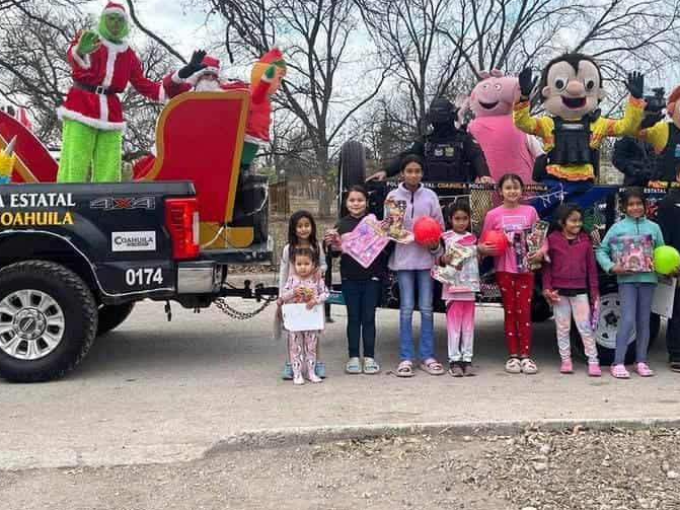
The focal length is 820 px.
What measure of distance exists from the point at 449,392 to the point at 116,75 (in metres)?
3.99

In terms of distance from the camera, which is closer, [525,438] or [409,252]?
[525,438]

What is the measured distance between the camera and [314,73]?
2496 centimetres

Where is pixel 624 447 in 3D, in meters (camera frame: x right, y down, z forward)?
(1.49, 1.01, 4.37)

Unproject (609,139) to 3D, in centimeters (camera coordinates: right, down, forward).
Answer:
(262, -112, 789)

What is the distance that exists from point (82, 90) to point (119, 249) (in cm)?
193

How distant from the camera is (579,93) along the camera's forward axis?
6975mm

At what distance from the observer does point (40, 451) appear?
14.5 ft

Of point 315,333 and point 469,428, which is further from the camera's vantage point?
point 315,333

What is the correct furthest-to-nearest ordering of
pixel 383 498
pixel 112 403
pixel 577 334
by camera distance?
pixel 577 334 → pixel 112 403 → pixel 383 498

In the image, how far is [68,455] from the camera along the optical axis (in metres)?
4.34

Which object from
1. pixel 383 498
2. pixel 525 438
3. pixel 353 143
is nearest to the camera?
pixel 383 498

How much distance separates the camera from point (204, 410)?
5.23 metres

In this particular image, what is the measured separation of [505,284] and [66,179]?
3.87 metres

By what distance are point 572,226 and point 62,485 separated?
3862 millimetres

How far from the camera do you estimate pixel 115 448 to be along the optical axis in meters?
4.48

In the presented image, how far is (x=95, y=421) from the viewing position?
16.5 ft

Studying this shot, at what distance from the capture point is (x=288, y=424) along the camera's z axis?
4.83m

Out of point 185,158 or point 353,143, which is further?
point 353,143

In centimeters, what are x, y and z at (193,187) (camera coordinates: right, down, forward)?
(-108, -50, 604)

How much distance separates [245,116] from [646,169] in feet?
11.2

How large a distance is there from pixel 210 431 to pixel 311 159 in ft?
60.9

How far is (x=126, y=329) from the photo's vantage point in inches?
325
